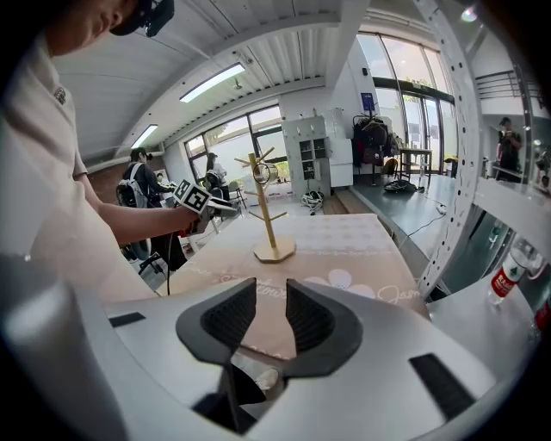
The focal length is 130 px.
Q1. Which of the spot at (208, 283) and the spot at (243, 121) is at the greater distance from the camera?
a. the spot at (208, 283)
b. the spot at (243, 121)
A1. b.

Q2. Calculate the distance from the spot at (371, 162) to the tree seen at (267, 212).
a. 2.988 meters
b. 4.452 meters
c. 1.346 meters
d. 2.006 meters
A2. a.

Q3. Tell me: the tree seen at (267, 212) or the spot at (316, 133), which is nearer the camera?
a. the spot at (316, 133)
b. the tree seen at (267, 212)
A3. b.

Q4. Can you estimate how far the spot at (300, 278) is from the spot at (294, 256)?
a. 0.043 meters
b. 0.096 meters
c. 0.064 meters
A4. b.

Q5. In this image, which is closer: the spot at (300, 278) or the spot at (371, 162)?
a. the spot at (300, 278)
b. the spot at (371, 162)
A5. a.

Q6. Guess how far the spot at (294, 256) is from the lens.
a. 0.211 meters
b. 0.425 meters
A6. b.

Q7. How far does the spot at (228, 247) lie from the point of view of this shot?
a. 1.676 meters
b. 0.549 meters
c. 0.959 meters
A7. b.

